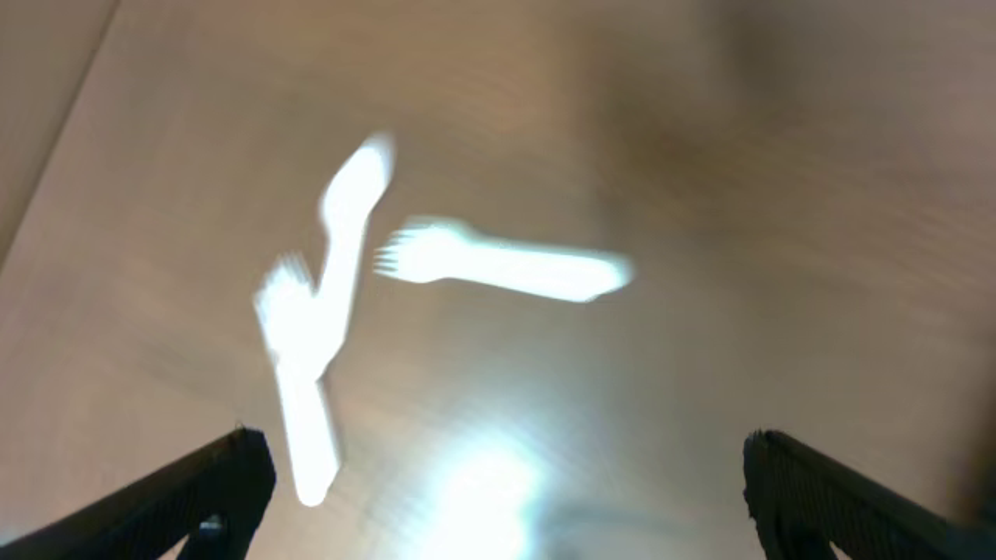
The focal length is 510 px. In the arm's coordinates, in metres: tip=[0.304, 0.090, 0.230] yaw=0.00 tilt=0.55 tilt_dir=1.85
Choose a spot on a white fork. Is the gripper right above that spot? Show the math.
White fork: at (438, 249)
Where the gripper would land: (560, 359)
Error right in the image ≈ -0.084 m
Error up in the image ≈ 0.074 m
Image right, in the arm's axes = (cos(yaw), sin(yaw)) = (cos(0.00), sin(0.00)) = (1.000, 0.000)
Image up, in the arm's axes = (-sin(yaw), cos(yaw)) = (0.000, 1.000)
Move = error right × image right + error up × image up = -0.084 × (1.000, 0.000) + 0.074 × (0.000, 1.000) = (-0.084, 0.074) m
Goal = tip + move = (0.304, 0.090) + (-0.084, 0.074) = (0.220, 0.164) m
Distance to move = √((-0.084)² + 0.074²) = 0.112 m
Lined up (within 0.02 m)? 0.112 ≥ 0.02, so no
